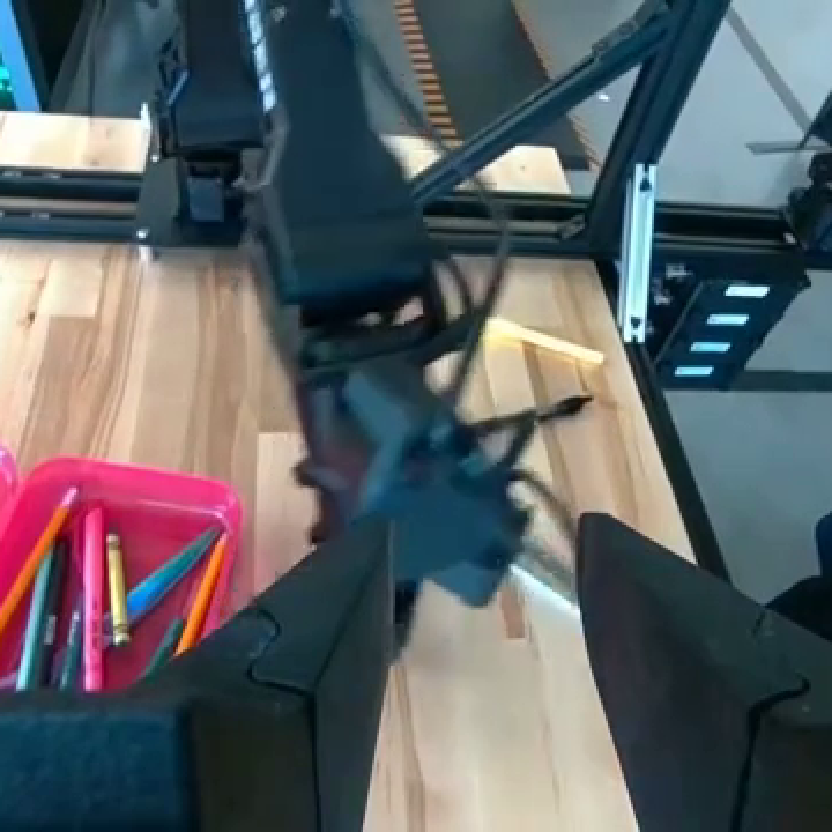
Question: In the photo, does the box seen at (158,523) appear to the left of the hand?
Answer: Yes

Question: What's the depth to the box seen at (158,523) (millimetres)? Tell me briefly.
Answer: 500 millimeters or so.

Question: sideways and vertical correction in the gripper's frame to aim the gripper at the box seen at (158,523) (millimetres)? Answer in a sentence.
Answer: Shift 192 millimeters left and 179 millimeters down.

